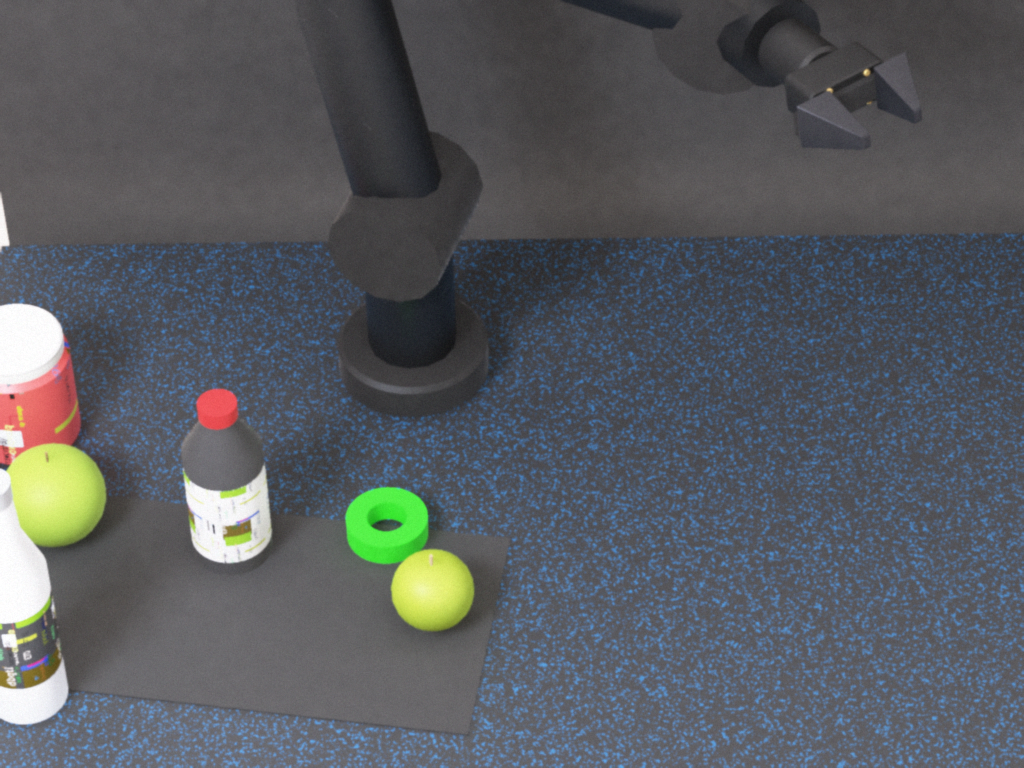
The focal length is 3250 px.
How far is the bottle @ (226, 488) from where the picture was taken? 8 ft.
How far is point (461, 594) from where the picture was taken? 8 ft.
How far is point (485, 363) from where the picture was taken? 9 ft.
How far is point (312, 235) from where the picture was taken? 10 ft.
How far is point (402, 520) from where the picture was taken? 8 ft.
How far is point (340, 339) from where the picture was taken? 9 ft.
